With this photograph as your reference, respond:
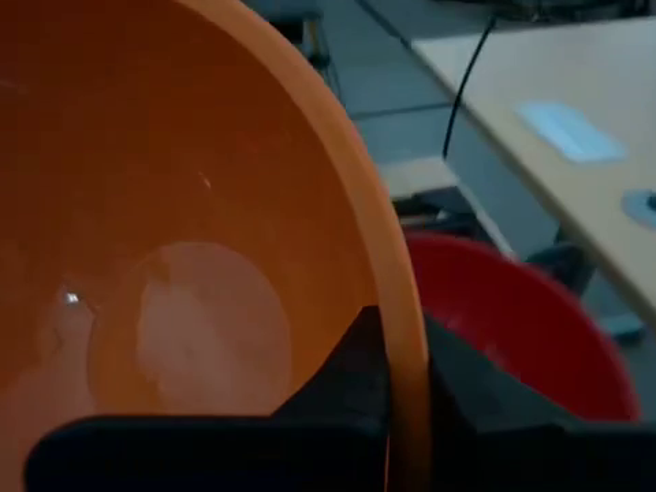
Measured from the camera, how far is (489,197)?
0.567 metres

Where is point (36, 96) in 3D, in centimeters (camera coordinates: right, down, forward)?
(-9.5, -4.9, 14.8)

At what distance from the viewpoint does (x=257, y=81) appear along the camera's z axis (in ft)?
0.363

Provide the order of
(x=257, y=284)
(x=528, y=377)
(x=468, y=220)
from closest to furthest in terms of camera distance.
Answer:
(x=257, y=284) < (x=528, y=377) < (x=468, y=220)

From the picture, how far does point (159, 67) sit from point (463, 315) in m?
0.288

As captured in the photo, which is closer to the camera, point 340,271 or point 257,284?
point 340,271

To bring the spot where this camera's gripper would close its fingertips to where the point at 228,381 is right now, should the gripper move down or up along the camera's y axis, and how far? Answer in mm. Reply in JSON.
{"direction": "down", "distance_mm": 28}

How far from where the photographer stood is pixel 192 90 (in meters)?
0.132

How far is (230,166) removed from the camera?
14.4 cm

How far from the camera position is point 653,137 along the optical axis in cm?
61.2

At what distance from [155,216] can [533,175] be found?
0.523 metres

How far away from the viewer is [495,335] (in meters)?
0.333

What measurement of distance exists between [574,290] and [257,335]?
40.6cm

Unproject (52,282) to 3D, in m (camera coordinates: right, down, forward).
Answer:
(-0.103, 0.014, 0.170)

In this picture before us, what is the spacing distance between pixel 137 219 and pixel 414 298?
0.403 ft

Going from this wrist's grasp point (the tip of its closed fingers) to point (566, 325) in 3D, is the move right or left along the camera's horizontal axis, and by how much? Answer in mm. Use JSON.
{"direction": "right", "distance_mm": 152}

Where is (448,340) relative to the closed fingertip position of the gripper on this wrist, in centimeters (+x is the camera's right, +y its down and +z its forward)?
(0.7, -0.1, -2.6)

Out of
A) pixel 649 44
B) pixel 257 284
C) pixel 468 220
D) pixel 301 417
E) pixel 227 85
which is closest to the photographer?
pixel 301 417

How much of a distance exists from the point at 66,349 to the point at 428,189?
1.623 ft

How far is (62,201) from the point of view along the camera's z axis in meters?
0.166

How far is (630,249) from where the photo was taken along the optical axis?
0.446m

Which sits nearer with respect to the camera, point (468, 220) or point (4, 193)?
point (4, 193)

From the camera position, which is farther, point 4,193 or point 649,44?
point 649,44

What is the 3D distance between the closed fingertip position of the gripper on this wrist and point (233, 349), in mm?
70

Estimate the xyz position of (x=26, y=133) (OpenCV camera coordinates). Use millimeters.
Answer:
(-102, -38, 154)

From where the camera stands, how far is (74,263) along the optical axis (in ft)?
0.560

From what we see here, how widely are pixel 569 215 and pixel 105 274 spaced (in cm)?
49.0
